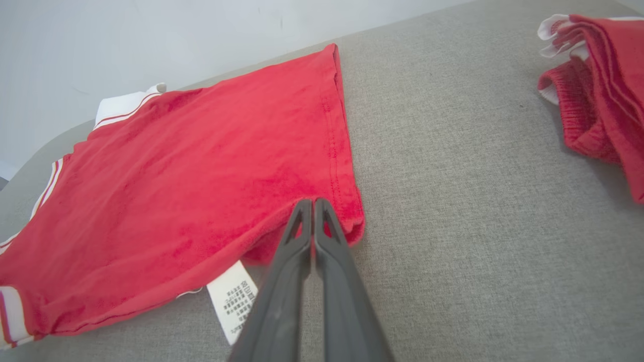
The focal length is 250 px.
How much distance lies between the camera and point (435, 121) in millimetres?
199

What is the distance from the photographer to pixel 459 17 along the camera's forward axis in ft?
0.99

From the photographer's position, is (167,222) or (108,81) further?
(108,81)

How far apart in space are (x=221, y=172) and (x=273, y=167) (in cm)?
5.2

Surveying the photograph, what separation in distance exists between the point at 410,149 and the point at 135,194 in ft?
0.85

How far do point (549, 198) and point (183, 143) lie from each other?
1.031 ft

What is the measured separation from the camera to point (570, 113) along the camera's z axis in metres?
0.16

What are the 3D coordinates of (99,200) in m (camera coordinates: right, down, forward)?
(-0.235, 0.021, 0.253)

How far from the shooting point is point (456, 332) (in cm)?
12.5

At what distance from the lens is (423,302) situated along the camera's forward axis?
0.14 metres

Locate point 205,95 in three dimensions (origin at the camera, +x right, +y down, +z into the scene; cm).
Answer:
(-15.2, -11.0, 31.9)

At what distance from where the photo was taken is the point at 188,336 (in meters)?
0.16

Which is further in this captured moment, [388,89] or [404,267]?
[388,89]

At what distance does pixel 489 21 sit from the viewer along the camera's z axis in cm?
27.7

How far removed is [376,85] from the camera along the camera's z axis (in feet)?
0.81

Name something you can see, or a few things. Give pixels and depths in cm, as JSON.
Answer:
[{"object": "garment", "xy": [202, 166], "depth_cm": 23.5}]

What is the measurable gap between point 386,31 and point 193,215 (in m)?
0.32

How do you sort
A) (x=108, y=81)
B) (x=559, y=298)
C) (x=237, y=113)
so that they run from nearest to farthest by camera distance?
(x=559, y=298) → (x=237, y=113) → (x=108, y=81)
